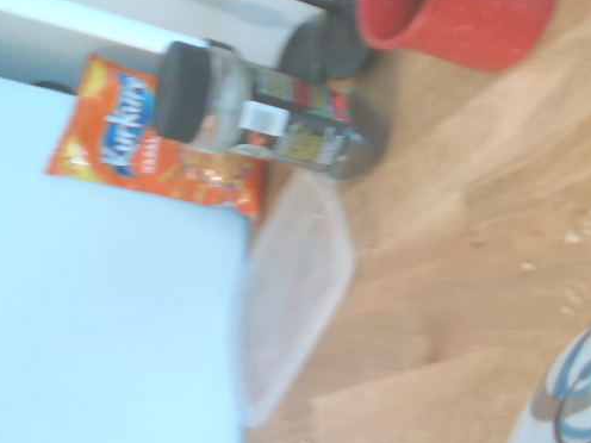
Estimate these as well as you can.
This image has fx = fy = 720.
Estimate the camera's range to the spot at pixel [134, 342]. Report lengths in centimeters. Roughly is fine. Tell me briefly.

Around 64 cm.

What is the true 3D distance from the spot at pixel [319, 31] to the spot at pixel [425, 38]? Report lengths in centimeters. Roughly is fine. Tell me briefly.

They're about 27 cm apart.

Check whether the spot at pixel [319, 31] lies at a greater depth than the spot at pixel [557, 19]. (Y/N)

Y

